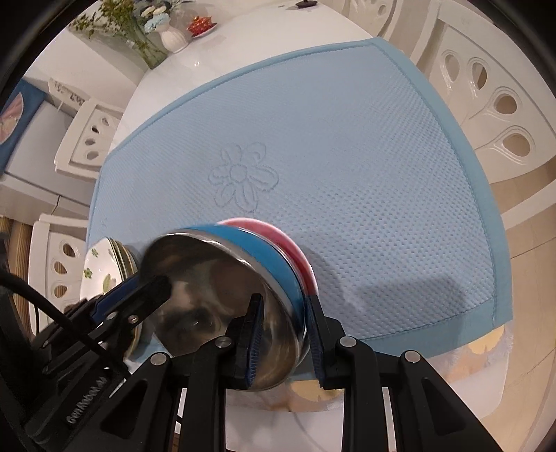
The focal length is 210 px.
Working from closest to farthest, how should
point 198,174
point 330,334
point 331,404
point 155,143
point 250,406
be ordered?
point 330,334, point 331,404, point 250,406, point 198,174, point 155,143

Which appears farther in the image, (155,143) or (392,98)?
(155,143)

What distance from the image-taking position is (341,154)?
0.756 ft

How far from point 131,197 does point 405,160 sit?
1.498ft

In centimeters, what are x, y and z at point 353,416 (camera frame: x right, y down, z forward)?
(2.0, 4.5, 4.1)

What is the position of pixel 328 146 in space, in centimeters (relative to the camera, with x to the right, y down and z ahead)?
(6.0, -12.3, 23.7)

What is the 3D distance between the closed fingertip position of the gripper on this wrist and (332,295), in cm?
9.6

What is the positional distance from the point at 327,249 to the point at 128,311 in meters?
0.186

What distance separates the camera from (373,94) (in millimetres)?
228

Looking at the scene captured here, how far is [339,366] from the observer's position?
0.067 metres

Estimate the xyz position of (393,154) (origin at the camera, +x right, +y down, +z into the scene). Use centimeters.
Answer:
(13.5, -10.9, 21.1)

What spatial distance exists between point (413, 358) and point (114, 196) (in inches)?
21.29

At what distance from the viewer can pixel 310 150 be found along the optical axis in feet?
0.798

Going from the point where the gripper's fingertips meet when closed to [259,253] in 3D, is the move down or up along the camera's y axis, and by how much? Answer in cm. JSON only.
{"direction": "up", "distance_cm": 3.3}

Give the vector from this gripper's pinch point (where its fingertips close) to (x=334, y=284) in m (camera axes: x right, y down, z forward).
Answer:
(0.054, 0.002, 0.081)

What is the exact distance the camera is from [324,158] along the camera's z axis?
236mm

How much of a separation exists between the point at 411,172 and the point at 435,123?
0.100 meters

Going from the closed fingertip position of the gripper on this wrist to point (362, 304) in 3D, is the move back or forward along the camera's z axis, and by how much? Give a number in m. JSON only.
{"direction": "forward", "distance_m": 0.069}

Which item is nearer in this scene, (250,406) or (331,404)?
(331,404)

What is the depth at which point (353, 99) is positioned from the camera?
23.6 centimetres

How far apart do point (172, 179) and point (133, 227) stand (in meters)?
0.119

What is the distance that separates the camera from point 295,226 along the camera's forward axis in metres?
0.233

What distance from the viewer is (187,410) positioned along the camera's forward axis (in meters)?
0.043

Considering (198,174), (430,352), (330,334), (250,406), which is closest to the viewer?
(330,334)

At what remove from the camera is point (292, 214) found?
0.777 feet

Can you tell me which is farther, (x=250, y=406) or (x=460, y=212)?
(x=250, y=406)

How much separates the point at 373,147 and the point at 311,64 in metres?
0.212
